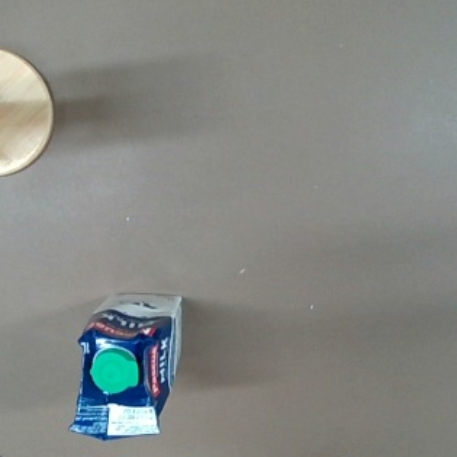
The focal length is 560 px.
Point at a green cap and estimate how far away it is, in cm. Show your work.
Pixel: (113, 370)
Edge pixels: (92, 379), (134, 358)
Span in the image = √((134 − 92)² + (379 − 358)²) = 47 px
Real span ≈ 3.4 cm
Depth = focal length × real span ÷ span in the image = 560 × 3.4 ÷ 47 = 40.5 cm
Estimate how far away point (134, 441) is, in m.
0.625
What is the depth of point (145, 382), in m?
0.409
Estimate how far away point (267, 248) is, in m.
0.592
